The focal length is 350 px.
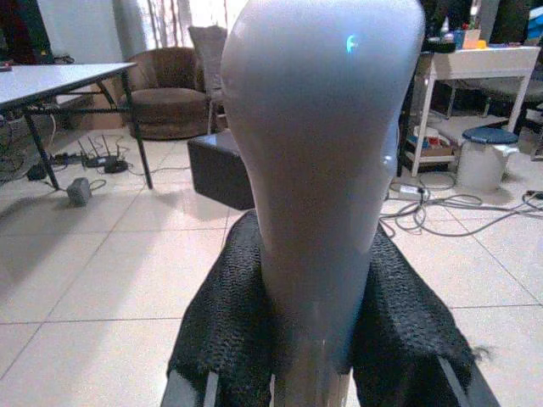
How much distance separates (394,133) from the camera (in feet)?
0.21

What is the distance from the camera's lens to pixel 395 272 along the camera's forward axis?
0.221ft

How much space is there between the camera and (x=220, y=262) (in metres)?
0.07

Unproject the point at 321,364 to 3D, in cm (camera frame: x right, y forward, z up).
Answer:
(0.9, 6.7, -3.1)

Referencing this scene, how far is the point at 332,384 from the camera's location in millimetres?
73

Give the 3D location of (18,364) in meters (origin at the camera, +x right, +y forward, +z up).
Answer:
(-0.678, 0.918, -0.424)

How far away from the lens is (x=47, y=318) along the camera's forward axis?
1055 millimetres

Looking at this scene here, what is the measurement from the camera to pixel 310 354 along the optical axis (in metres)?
0.07

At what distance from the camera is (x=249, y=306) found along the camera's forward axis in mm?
60

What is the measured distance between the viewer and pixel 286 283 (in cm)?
5.9

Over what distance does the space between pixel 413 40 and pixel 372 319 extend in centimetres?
5.4

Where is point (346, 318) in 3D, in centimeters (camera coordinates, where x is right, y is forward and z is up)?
(1.3, 6.2, -2.1)

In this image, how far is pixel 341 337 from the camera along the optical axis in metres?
0.06

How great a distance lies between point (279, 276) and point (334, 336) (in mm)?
16
